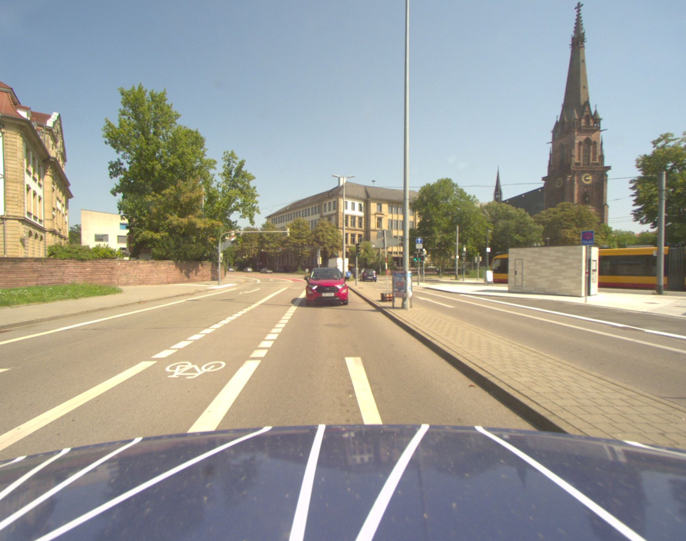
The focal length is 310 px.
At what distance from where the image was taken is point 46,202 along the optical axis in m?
36.1

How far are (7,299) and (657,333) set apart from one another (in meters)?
22.8

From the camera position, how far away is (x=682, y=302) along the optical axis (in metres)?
15.6

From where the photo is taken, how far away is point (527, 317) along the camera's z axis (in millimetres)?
10598

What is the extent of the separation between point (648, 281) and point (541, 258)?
11.9m

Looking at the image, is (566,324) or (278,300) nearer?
(566,324)

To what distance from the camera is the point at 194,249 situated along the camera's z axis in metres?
30.1

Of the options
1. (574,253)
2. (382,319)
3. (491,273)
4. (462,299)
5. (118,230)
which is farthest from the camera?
(118,230)

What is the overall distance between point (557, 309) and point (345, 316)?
8918 millimetres

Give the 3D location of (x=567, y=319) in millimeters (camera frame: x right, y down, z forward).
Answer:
(7290, 1592, 10544)

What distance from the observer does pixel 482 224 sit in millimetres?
62968

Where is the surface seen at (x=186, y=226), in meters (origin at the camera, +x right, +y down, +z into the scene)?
(-15.51, -4.28, 29.07)

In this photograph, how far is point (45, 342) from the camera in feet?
23.1

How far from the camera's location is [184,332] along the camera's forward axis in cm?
801

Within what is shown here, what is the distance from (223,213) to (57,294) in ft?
74.7

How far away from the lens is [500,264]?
32093mm

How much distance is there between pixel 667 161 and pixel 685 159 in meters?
1.93

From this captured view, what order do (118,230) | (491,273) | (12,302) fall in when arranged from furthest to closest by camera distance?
(118,230), (491,273), (12,302)

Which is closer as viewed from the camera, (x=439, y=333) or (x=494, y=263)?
(x=439, y=333)

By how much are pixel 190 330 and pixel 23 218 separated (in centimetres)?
3263

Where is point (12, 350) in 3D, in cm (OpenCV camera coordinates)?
(-735, 178, 628)

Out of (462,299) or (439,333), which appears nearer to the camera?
(439,333)

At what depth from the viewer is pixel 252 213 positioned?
34705 millimetres
